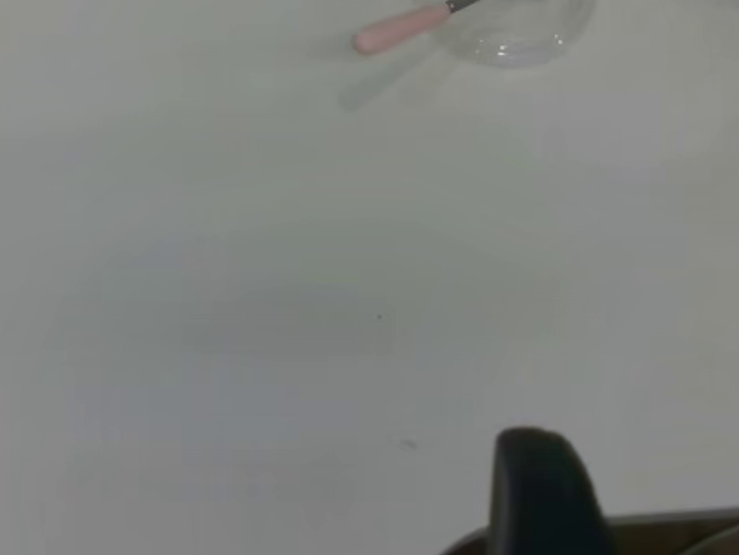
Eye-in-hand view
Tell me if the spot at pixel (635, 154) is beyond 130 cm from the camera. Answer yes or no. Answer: No
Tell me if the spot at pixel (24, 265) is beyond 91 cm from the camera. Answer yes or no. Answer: No
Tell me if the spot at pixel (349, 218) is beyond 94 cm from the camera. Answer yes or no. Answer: No
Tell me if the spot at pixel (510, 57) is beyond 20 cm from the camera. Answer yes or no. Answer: Yes
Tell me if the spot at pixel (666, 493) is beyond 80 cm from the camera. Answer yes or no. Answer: No
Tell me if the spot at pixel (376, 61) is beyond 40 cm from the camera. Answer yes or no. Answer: Yes
